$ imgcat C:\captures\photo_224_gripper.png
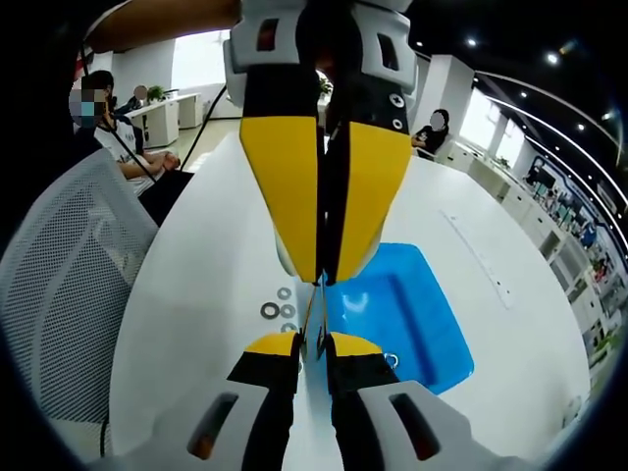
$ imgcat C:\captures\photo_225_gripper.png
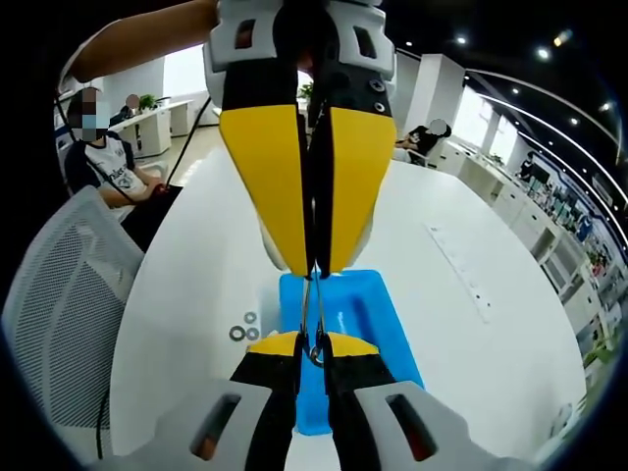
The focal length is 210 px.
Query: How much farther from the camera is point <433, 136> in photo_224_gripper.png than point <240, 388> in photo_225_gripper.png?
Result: 188 cm.
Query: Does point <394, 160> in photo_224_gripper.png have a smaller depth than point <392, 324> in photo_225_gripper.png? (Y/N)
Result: Y.
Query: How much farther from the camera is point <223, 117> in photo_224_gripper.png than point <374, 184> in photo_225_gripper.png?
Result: 358 cm.
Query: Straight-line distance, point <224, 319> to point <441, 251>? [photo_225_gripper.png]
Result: 42 cm.
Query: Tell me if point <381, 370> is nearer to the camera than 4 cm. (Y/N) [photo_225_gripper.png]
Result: N.
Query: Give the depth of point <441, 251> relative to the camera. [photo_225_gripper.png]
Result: 39 cm.
